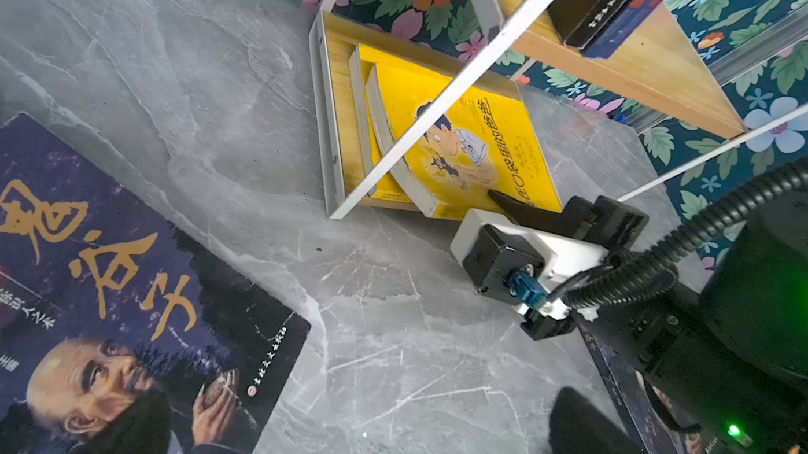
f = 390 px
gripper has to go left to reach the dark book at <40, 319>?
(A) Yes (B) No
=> A
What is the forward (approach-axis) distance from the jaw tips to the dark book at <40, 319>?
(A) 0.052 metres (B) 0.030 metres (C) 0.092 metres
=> C
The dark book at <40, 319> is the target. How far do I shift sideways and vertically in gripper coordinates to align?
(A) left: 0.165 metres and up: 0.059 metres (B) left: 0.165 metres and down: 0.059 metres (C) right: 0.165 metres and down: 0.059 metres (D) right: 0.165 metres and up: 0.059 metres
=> B
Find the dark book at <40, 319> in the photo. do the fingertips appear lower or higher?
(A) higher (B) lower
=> B
